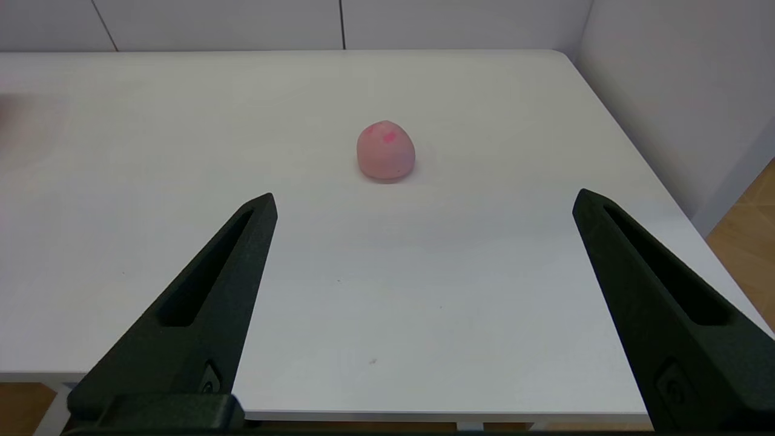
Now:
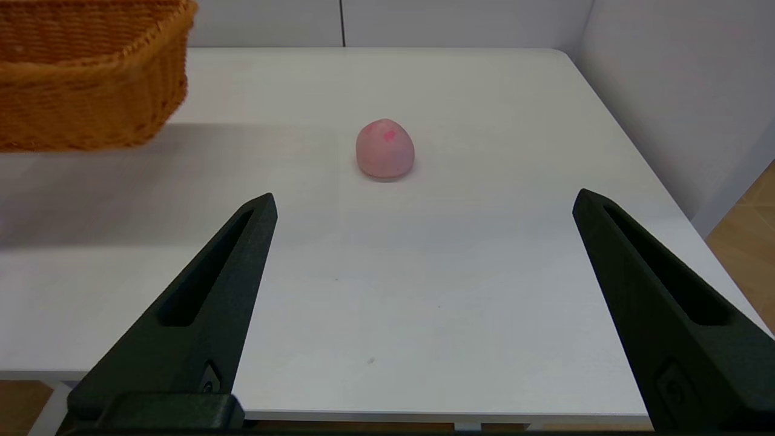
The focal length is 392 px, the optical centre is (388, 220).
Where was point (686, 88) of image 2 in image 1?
[686, 87]
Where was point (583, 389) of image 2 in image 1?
[585, 388]
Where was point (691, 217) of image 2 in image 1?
[692, 216]
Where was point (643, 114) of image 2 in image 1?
[643, 114]
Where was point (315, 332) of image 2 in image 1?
[317, 333]
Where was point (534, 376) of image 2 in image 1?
[535, 376]
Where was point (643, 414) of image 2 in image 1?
[643, 413]
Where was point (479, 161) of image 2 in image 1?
[479, 162]
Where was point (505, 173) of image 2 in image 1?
[506, 174]
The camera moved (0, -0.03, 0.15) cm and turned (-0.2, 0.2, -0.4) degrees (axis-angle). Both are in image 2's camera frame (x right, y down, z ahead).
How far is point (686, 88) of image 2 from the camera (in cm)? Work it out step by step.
Match in image 1: (686, 87)
Lens distortion: small
With the camera's turn undone = (686, 87) rotated by (0.2, -0.2, 0.4) degrees = (685, 88)
Shift in x = 685 - 686 = -1 px, too small to triangulate
Estimated depth ≈ 38.9 cm
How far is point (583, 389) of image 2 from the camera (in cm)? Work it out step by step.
Match in image 1: (585, 388)
Lens distortion: small
With the camera's turn undone = (585, 388) rotated by (0.2, -0.2, 0.4) degrees = (582, 387)
Shift in y = 387 - 389 = -2 px, too small to triangulate
Estimated depth ≈ 25.0 cm
